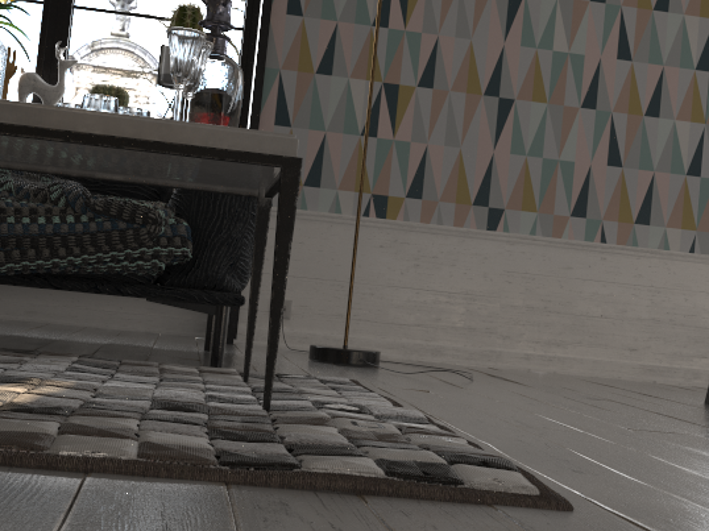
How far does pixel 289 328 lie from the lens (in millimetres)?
5001

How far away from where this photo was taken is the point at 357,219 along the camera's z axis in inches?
167

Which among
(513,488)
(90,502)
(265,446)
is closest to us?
(90,502)

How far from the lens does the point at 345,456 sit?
151 centimetres

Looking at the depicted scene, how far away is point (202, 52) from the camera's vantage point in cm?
242

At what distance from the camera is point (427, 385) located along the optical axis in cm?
353

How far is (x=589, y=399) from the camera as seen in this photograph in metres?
3.56

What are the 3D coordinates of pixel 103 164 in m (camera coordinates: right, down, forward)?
(-0.52, -0.21, 2.42)

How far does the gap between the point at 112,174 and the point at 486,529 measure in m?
1.64

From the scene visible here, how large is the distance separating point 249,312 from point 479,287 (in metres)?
2.52

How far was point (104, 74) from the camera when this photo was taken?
35.3 m

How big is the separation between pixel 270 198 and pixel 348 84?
242 cm

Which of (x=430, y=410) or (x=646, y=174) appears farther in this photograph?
(x=646, y=174)

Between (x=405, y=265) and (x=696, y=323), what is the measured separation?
1.36 m

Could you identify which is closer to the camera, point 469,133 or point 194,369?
point 194,369

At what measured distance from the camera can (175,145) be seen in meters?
2.02

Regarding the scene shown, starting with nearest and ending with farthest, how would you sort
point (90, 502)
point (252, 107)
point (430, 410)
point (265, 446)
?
point (90, 502) → point (265, 446) → point (430, 410) → point (252, 107)

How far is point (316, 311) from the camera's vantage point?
5.02 m

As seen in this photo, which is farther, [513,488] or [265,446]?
[265,446]

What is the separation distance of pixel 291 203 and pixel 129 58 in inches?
1363

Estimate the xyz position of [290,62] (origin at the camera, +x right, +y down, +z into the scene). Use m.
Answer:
(-0.28, -0.88, 5.03)

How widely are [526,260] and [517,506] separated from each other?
3814 mm

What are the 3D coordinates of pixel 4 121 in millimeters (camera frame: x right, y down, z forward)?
(-596, -245, 1986)
